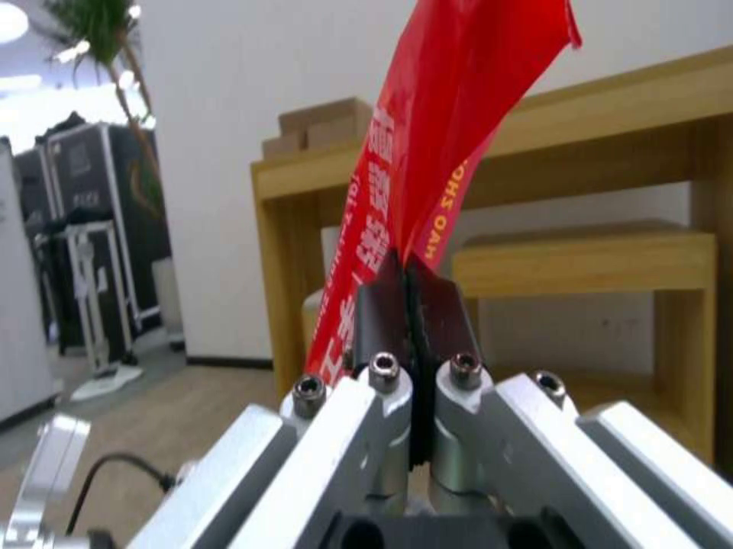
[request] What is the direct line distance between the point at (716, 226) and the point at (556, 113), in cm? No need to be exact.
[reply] 45 cm.
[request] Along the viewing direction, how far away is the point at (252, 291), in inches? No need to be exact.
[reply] 85 in.
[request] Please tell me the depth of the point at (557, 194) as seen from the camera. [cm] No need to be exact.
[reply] 135 cm.
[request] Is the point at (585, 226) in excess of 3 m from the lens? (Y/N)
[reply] N.
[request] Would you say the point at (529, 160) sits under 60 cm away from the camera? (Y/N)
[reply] N.
